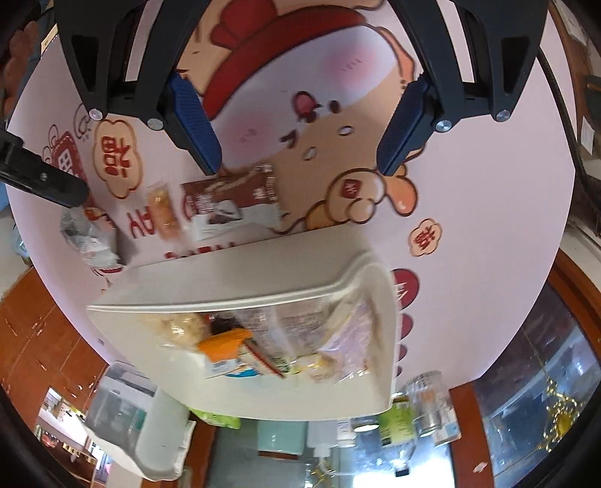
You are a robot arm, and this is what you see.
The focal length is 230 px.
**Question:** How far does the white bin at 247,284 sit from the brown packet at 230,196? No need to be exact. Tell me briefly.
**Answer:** Around 7 cm, point to point.

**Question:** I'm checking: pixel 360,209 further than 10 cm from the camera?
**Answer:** yes

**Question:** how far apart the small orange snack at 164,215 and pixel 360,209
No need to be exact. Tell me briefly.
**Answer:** Roughly 17 cm.

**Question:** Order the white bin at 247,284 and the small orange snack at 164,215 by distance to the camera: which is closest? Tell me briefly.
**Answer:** That's the white bin.

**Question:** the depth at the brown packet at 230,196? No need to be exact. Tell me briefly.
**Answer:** That's 17 cm.

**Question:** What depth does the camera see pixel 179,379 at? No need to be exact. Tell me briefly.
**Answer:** Close to 29 cm.

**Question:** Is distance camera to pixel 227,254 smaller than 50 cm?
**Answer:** yes

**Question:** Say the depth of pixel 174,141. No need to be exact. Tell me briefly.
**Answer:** Somewhere near 8 cm.

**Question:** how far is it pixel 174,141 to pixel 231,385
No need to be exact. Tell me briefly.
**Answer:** Around 37 cm.

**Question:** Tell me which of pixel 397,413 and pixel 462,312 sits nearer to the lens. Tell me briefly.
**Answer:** pixel 462,312

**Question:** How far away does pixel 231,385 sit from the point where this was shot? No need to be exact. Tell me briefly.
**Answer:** The depth is 32 cm.

